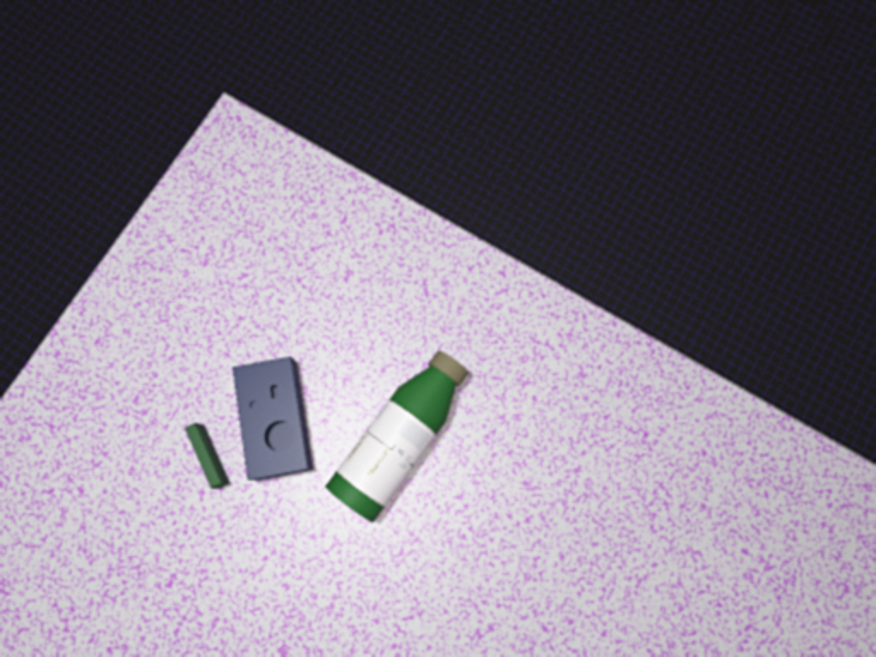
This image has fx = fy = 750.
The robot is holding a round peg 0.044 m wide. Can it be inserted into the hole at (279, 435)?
No
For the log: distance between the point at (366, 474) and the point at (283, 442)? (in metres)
0.077
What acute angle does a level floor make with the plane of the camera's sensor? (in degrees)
12
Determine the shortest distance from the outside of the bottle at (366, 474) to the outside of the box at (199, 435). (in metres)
0.075
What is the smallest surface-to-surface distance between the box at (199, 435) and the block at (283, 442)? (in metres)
0.019
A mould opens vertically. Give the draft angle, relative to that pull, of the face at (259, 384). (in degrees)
90
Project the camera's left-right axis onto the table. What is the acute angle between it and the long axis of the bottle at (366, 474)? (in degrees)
54
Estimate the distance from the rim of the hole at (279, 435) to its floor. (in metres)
0.015
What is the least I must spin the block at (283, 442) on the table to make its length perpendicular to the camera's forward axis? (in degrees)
79
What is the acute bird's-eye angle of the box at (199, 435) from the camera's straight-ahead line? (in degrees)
28
